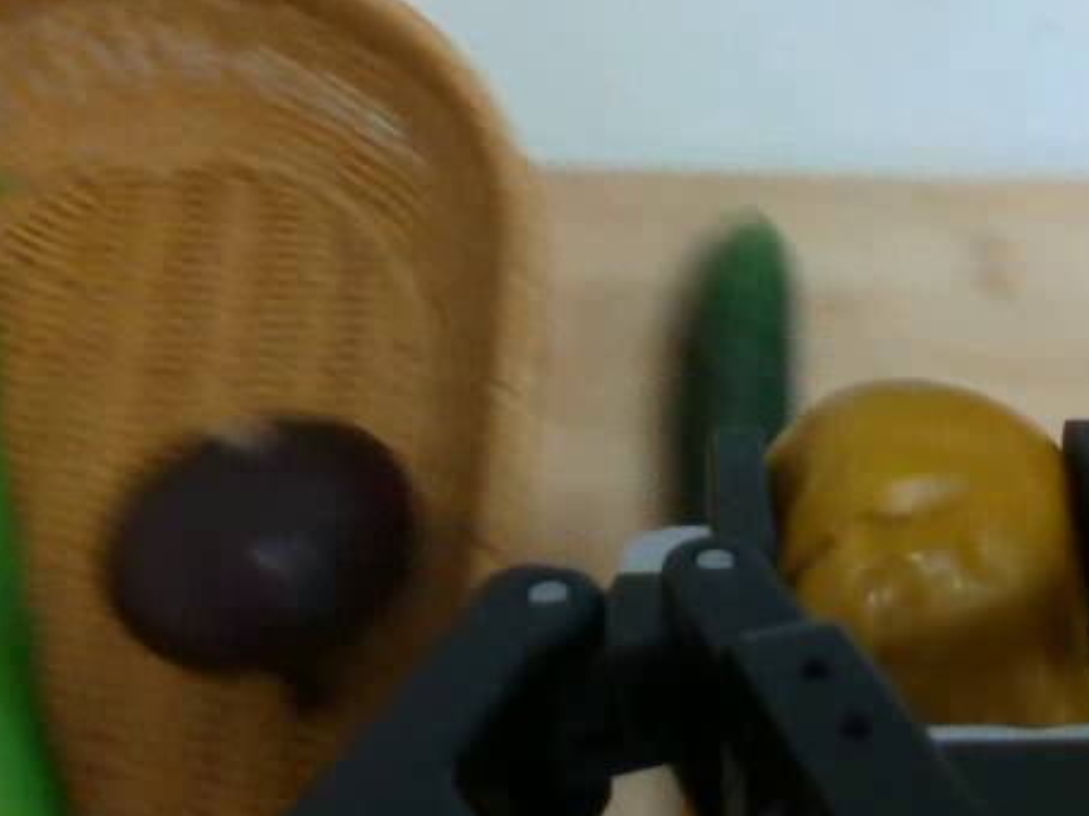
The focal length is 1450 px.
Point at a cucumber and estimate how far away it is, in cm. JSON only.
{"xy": [732, 380], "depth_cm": 43.5}
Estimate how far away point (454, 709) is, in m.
0.124
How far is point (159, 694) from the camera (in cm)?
42.6
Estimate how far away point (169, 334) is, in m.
0.463
